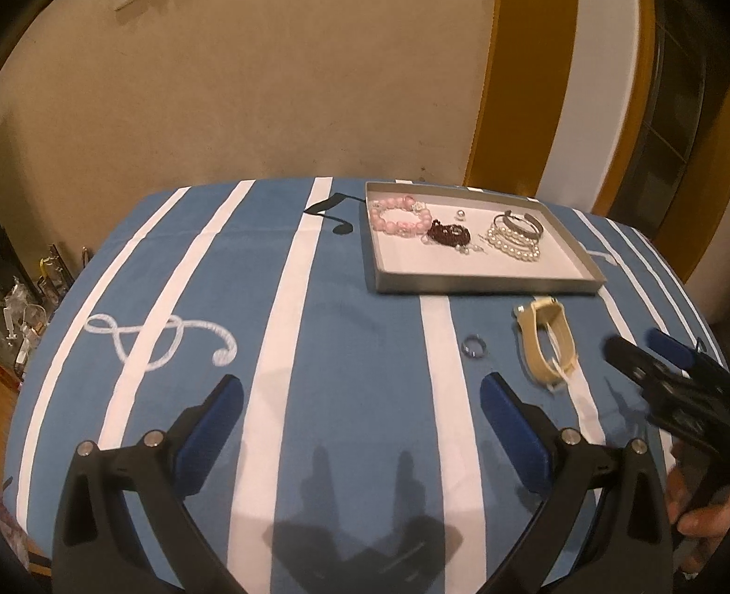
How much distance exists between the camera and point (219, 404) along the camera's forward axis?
8.6 cm

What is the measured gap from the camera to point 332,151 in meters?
0.454

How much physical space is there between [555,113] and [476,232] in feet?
1.065

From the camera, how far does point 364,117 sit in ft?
1.345

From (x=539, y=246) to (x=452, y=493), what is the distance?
34.4cm

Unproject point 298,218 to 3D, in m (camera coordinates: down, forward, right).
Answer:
(-0.100, 0.349, -0.084)

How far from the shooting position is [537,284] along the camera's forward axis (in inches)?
10.37

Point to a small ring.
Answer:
(474, 347)

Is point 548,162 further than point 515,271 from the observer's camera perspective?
Yes

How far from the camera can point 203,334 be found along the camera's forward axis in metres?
0.217

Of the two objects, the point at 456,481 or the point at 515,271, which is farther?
the point at 515,271

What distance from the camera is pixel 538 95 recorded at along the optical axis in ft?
1.112

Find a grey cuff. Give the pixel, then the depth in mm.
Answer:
(521, 225), 384 mm

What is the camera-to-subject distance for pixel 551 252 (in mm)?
343

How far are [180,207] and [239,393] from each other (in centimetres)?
40.2

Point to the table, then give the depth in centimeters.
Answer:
(345,330), 23.3 centimeters

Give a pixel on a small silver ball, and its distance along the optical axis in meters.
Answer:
[461,214], 0.365 meters

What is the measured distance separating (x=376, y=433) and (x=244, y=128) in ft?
1.636

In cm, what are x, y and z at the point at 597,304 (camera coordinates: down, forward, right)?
(0.8, 27.7, 29.7)

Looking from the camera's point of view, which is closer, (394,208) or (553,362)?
(553,362)

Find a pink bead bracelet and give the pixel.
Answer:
[401, 220]

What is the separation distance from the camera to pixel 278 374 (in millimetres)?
200
